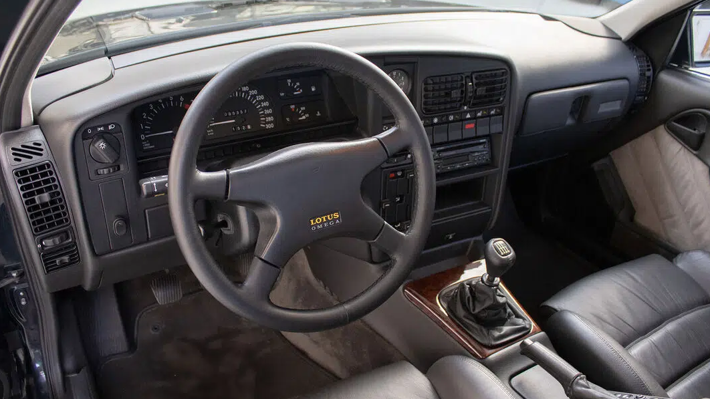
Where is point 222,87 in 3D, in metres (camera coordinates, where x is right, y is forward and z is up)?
(-0.24, 0.98, 0.20)

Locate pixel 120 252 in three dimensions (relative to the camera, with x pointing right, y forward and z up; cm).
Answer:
(-59, 136, -13)

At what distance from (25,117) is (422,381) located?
105 centimetres

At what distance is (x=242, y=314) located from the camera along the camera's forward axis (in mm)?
1067

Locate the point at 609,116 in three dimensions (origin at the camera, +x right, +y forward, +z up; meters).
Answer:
(1.00, 2.13, 0.32)

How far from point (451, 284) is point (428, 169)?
0.59 m

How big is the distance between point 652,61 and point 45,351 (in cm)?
236

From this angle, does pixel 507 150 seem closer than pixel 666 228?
Yes

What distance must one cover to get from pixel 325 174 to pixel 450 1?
4.66 ft

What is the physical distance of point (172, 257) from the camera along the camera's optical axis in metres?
1.50

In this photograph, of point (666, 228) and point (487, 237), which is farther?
point (487, 237)

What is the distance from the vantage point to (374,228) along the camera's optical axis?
1229mm

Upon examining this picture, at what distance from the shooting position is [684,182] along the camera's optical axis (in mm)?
2103

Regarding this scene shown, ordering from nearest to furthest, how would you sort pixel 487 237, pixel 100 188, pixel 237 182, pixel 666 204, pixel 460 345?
pixel 237 182, pixel 100 188, pixel 460 345, pixel 666 204, pixel 487 237

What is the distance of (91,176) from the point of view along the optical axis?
1213 mm

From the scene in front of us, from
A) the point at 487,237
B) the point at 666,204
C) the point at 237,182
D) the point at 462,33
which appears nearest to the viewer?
the point at 237,182

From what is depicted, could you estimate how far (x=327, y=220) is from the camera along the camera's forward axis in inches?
44.8

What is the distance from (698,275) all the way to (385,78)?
1261 millimetres

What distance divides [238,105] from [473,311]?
842 millimetres

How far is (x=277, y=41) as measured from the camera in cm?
151

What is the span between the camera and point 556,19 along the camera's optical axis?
2219 millimetres

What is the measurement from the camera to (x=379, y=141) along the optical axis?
3.87ft
